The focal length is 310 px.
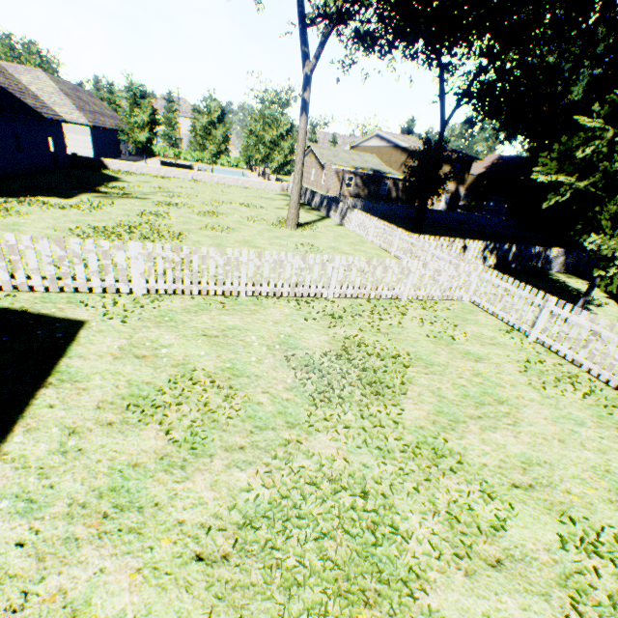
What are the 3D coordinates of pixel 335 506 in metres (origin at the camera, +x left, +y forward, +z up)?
(-0.30, 3.55, -2.27)

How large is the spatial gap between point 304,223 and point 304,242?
4.90 meters

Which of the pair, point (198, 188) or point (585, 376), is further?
point (198, 188)

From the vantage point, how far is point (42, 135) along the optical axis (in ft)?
73.5

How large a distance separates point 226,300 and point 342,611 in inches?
251

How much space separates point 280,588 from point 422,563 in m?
1.46

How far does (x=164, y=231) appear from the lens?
12.8 meters

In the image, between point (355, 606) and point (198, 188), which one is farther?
point (198, 188)

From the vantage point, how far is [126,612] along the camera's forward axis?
2.51 metres

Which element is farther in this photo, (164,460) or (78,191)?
(78,191)

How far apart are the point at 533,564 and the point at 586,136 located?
10.6 m

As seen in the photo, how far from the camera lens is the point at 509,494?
402cm

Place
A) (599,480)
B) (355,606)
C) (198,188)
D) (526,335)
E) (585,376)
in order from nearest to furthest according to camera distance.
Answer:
1. (355,606)
2. (599,480)
3. (585,376)
4. (526,335)
5. (198,188)

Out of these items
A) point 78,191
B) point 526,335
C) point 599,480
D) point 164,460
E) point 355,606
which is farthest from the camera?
point 78,191

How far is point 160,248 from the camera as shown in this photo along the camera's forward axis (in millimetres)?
7090

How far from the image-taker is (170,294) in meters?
7.66

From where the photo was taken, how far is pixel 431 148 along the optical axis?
18.8 meters

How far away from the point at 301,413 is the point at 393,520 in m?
1.85

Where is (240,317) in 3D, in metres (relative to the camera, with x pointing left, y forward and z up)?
(1.59, 7.23, -0.19)

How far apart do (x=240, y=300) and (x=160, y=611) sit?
20.1ft

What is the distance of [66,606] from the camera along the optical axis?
249 centimetres

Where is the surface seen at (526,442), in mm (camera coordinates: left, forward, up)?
(-3468, 4922, -2130)

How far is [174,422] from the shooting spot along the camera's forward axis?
14.0ft
